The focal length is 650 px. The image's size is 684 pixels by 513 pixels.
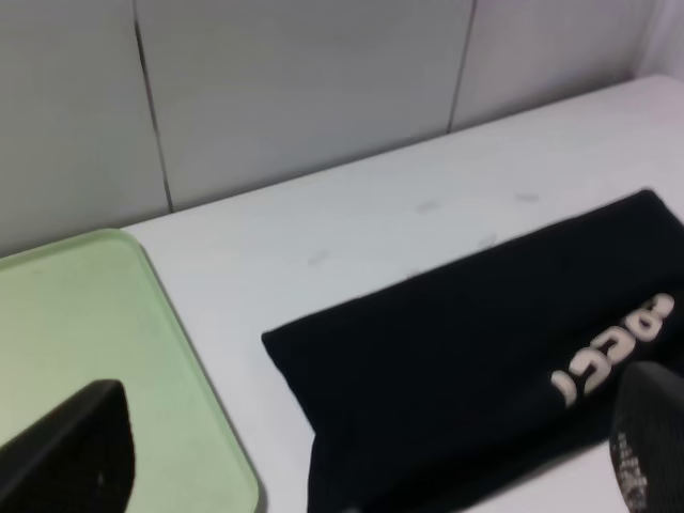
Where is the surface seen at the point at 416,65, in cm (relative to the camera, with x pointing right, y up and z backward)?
(8.2, 23.5, -78.4)

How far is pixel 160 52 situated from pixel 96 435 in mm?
582

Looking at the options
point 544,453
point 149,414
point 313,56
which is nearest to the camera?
point 149,414

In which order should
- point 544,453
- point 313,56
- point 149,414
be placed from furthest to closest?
point 313,56 → point 544,453 → point 149,414

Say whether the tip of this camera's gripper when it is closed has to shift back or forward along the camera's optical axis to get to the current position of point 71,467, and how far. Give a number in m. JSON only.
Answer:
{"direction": "back", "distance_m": 0.036}

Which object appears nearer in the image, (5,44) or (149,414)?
(149,414)

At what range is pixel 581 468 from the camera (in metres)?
0.108

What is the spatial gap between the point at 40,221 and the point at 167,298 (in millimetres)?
158

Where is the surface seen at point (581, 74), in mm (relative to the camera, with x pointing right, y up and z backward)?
(344, 274, -963)

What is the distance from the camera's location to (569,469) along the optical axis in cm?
11.3

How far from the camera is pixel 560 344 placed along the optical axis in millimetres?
601

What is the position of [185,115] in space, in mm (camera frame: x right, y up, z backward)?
(-168, 149, -672)

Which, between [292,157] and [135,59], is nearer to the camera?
[135,59]

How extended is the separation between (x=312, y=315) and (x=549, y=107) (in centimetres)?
55.3

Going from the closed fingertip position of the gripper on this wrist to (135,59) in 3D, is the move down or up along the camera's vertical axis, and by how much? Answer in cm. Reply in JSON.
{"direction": "up", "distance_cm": 21.8}

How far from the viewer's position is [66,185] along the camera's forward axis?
0.661 meters

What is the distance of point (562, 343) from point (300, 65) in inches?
15.41

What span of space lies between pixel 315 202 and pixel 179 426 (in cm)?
67.5

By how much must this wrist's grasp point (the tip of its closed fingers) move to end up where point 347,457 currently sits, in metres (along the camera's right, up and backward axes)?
(-0.004, -0.124, -0.385)

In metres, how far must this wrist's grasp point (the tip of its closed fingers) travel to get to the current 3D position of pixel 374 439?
0.411

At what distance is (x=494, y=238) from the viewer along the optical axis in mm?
751

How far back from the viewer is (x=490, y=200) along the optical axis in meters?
0.803

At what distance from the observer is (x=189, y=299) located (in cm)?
65.3

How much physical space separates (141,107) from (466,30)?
0.396 meters

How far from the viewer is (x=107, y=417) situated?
0.322 feet

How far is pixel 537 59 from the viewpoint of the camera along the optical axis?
88.9 cm
